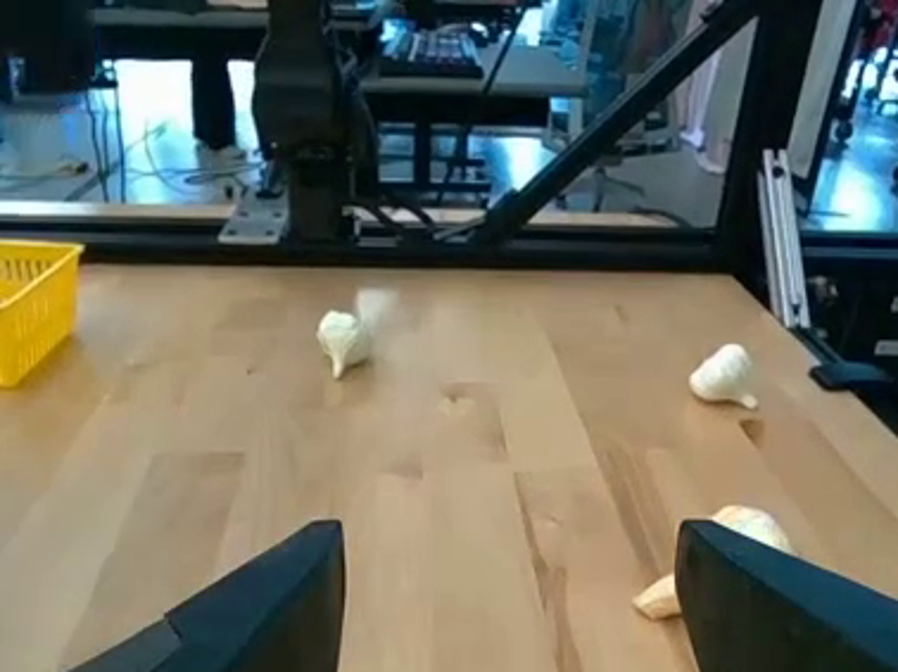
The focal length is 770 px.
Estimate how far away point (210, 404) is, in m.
0.451
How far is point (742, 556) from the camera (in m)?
0.092
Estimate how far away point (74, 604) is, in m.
0.311
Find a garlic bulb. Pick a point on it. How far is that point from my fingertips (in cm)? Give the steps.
Where the fingertips would meet: pixel (514, 570), depth ≈ 11.0 cm
Garlic bulb: pixel (725, 376), depth ≈ 46.8 cm
Forward = object depth − fingertip depth = 46.8 − 11.0 = 35.8 cm
Right of the fingertips ≈ 16.2 cm
Down from the fingertips ≈ -5.5 cm
Distance = √(forward² + right² + down²) = √(35.8² + 16.2² + (-5.5)²) = 39.7 cm
